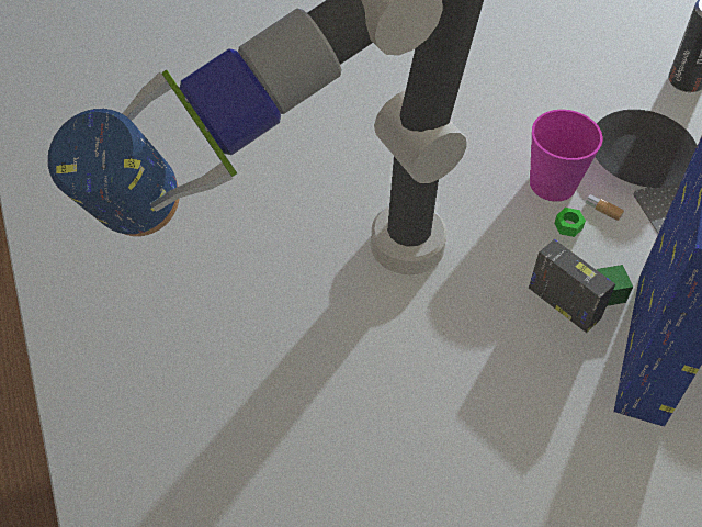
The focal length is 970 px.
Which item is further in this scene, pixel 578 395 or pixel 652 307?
pixel 578 395

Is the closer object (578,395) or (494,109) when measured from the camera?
(578,395)

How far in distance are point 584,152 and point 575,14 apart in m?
0.345

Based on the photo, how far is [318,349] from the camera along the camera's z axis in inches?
44.02

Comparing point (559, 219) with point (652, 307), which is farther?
point (559, 219)

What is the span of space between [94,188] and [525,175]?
672 mm

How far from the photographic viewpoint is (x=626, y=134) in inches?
52.40

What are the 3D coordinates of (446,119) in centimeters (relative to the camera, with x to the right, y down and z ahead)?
(10.0, -15.1, 101.3)

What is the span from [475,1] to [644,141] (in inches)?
20.34

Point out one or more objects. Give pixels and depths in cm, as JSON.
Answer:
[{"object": "plug", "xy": [604, 206], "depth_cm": 124.4}, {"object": "nut", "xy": [569, 216], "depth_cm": 123.8}, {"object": "cup", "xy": [562, 142], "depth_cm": 126.5}, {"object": "jar", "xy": [112, 171], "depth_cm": 78.8}]

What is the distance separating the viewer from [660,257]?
1.045 meters

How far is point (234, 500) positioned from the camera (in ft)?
3.299

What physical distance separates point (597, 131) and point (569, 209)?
0.338 ft

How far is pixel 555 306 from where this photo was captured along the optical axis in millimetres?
1156

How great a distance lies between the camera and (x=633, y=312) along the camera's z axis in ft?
3.774

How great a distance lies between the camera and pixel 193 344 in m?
1.118

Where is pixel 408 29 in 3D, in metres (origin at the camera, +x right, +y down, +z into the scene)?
(0.051, -0.206, 0.853)

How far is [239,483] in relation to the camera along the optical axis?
3.335ft
